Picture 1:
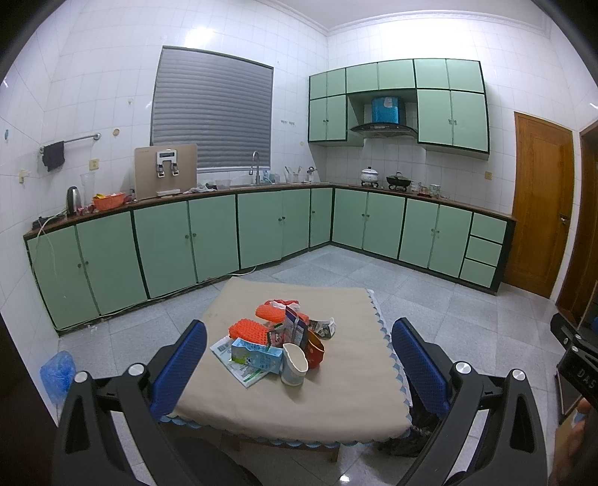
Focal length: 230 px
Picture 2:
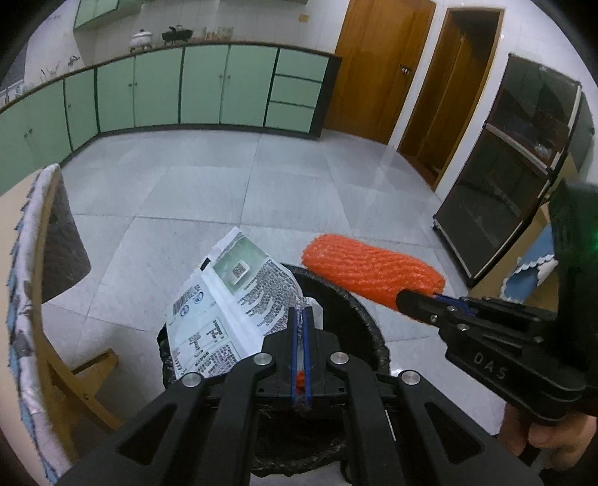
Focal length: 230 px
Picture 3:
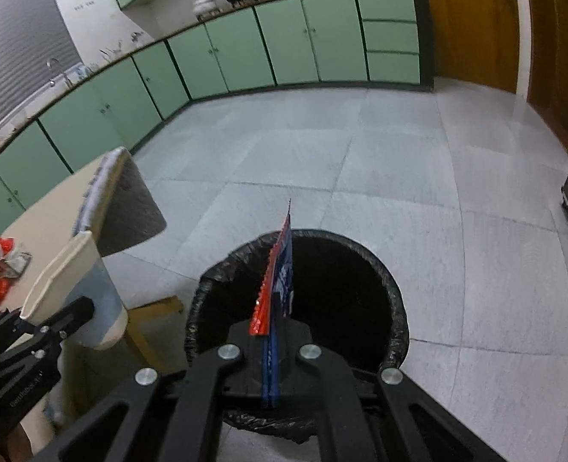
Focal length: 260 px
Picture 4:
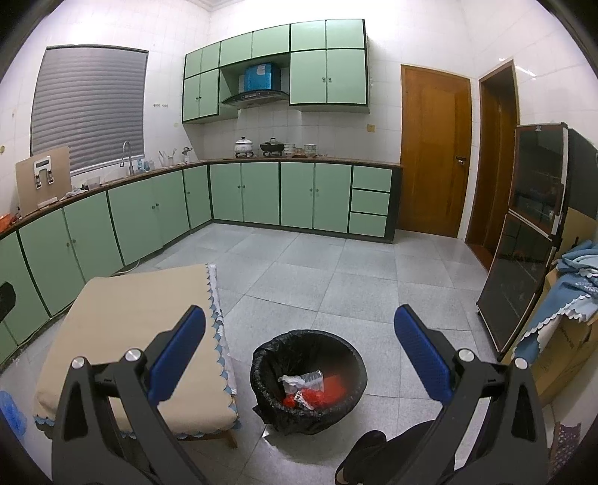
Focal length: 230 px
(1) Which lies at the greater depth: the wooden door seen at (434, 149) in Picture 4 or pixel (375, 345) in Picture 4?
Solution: the wooden door seen at (434, 149) in Picture 4
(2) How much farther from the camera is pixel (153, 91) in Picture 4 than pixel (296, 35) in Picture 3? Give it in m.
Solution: 0.36 m
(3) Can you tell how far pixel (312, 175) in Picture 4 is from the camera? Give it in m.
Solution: 2.13 m
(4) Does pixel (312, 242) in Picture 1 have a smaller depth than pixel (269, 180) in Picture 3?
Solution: no
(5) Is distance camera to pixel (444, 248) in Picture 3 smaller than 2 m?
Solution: yes
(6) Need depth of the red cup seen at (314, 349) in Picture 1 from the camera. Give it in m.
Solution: 0.44 m
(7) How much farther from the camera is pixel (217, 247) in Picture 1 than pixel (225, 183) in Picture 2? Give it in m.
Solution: 0.72 m
